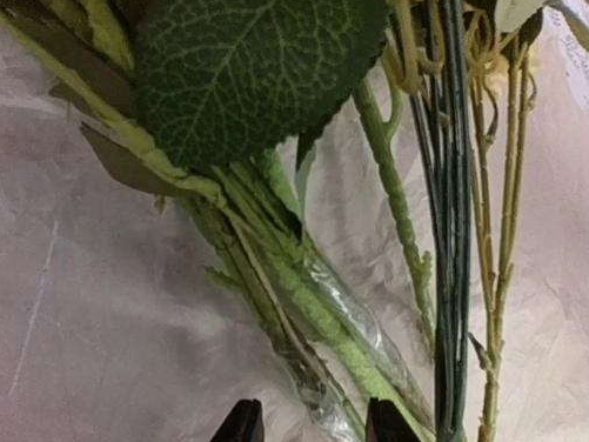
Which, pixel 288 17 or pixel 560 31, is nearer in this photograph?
pixel 288 17

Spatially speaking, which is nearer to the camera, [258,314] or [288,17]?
[288,17]

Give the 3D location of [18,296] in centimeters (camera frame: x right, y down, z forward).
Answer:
(-6.7, 1.9, 8.1)

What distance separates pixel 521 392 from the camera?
0.180 metres

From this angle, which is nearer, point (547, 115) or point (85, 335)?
point (85, 335)

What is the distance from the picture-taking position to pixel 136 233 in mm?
97

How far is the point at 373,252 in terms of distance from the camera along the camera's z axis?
0.457ft

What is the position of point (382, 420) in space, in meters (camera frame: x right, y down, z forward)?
(0.019, 0.044, 0.079)

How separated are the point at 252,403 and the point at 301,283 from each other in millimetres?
32

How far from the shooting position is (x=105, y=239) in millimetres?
93

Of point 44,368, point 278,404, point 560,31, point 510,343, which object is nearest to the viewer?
point 44,368

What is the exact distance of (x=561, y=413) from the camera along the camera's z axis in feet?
0.666

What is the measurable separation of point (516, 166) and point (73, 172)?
0.146 m

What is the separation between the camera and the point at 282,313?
9.3 centimetres

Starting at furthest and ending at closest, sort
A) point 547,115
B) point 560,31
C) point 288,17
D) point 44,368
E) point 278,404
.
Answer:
1. point 560,31
2. point 547,115
3. point 278,404
4. point 44,368
5. point 288,17

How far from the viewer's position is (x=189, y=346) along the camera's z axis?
0.103 metres

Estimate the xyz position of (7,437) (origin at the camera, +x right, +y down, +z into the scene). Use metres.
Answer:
(-0.073, 0.055, 0.073)

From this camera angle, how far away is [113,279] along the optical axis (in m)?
0.094

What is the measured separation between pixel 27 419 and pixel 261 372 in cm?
6.8

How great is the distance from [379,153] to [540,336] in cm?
14.9

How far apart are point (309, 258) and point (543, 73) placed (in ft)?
0.857

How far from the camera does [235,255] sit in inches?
3.51

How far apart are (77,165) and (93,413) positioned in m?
0.063
